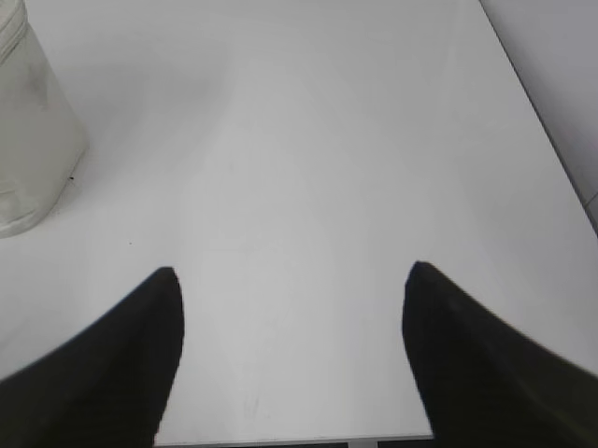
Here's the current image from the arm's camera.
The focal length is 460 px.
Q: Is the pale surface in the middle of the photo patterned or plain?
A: It is plain, with only a few tiny dark specks.
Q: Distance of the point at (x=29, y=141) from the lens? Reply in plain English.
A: Depth: 12.7 inches.
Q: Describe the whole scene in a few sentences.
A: A plain, pale surface fills most of the view and is almost empty. A whitish, rounded object is partly visible at the upper left edge, and a strip of grey lies beyond the surface on the right. Two dark, blurry gripper fingers reach in from the bottom corners.
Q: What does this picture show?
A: It shows a mostly bare, pale surface seen from above between two dark gripper fingers, with part of a whitish, rounded object at the left edge.
